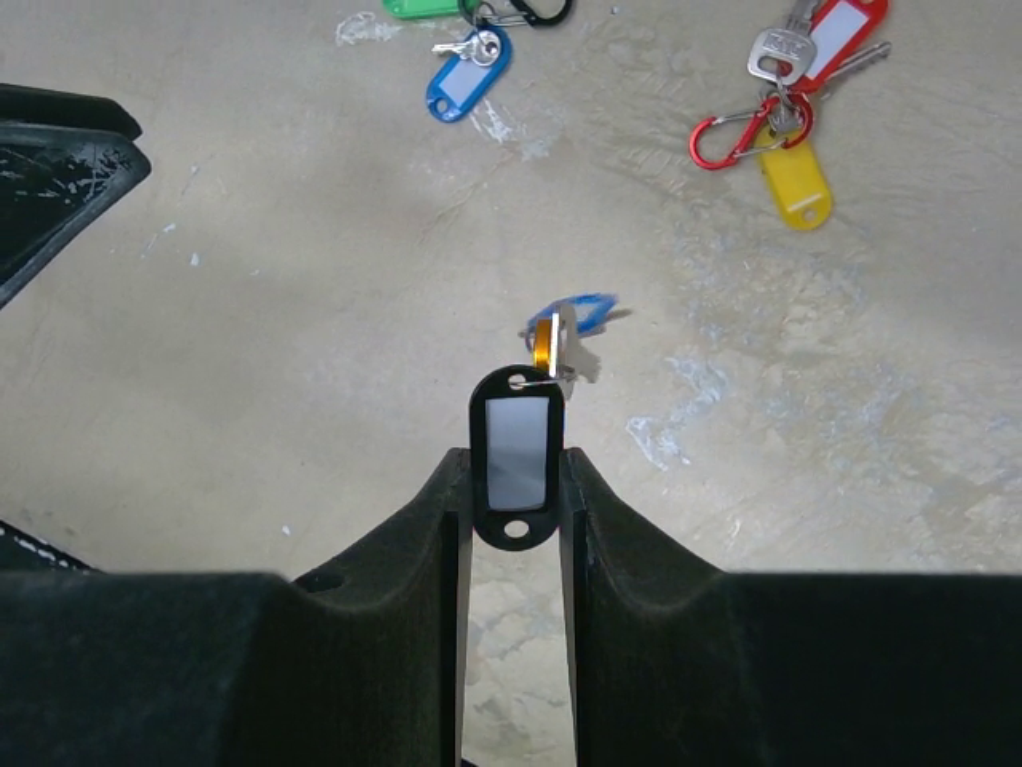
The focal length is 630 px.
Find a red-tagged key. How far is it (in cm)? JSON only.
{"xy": [839, 35], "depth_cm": 25.6}
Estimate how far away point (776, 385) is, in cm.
30.0
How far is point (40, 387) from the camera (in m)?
0.391
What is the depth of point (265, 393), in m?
0.359
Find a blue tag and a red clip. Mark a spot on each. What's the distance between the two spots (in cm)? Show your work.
Blue tag: at (463, 80), depth: about 29.2 cm
Red clip: at (757, 119), depth: about 26.7 cm
Difference across the image: about 13.1 cm
Depth difference = 29.2 - 26.7 = 2.5 cm
Total distance = sqrt(difference across the image^2 + depth difference^2) = sqrt(13.1^2 + 2.5^2) = 13.3 cm
